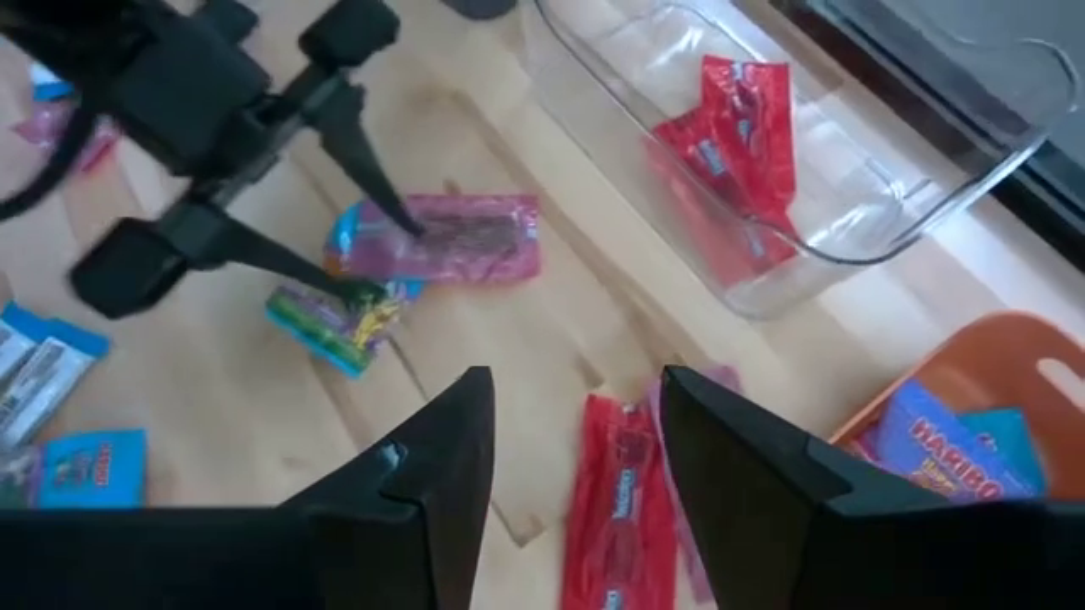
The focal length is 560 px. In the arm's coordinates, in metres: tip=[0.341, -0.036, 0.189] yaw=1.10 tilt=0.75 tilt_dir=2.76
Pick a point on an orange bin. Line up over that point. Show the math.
Orange bin: pixel (1007, 363)
Spot straight below the gripper: (590, 477)
Offset right in the picture ≈ 0.211 m
Offset up in the picture ≈ 0.053 m
Picture right, in the arm's axes = (cos(yaw), sin(yaw)) = (cos(1.10), sin(1.10)) = (0.454, 0.891)
Picture up, in the arm's axes = (-sin(yaw), cos(yaw)) = (-0.891, 0.454)
Move = offset right × picture right + offset up × picture up = 0.211 × (0.454, 0.891) + 0.053 × (-0.891, 0.454) = (0.049, 0.212) m
New position = tip + move = (0.341, -0.036) + (0.049, 0.212) = (0.390, 0.176) m
Distance to move = √(0.049² + 0.212²) = 0.218 m
Already lined up (within 0.02 m)? 0.218 ≥ 0.02, so no
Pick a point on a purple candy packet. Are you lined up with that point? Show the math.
Purple candy packet: pixel (928, 449)
Spot straight below the gripper: (590, 477)
Offset right in the picture ≈ 0.160 m
Offset up in the picture ≈ 0.011 m
Picture right, in the arm's axes = (cos(yaw), sin(yaw)) = (cos(1.10), sin(1.10)) = (0.454, 0.891)
Picture up, in the arm's axes = (-sin(yaw), cos(yaw)) = (-0.891, 0.454)
Move = offset right × picture right + offset up × picture up = 0.160 × (0.454, 0.891) + 0.011 × (-0.891, 0.454) = (0.063, 0.148) m
New position = tip + move = (0.341, -0.036) + (0.063, 0.148) = (0.404, 0.112) m
Distance to move = √(0.063² + 0.148²) = 0.161 m
Lined up (within 0.02 m)? 0.161 ≥ 0.02, so no
